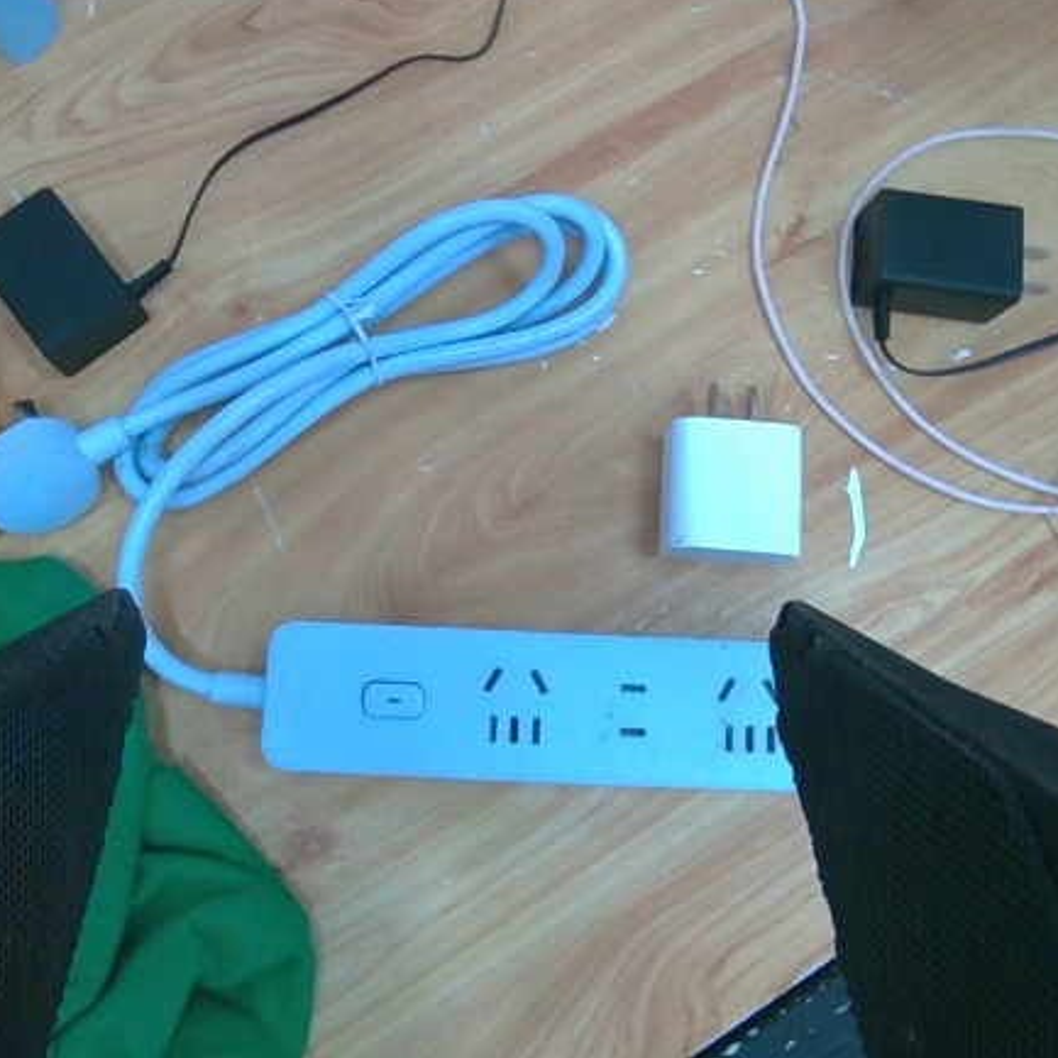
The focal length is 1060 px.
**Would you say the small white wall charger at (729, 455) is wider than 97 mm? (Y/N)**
N

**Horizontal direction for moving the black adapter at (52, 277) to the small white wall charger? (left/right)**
right

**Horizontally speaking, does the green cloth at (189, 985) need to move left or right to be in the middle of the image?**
right

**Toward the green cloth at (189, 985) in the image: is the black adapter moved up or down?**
down

